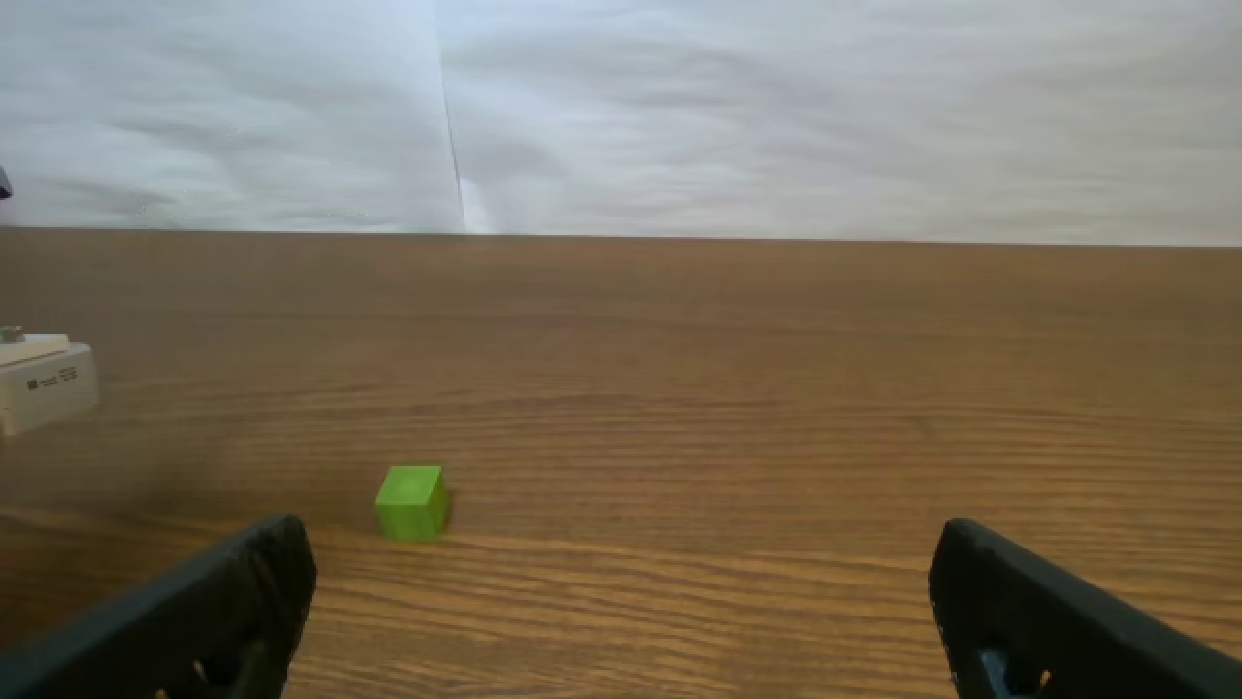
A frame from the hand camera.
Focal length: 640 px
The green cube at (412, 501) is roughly 1.3 inches across.
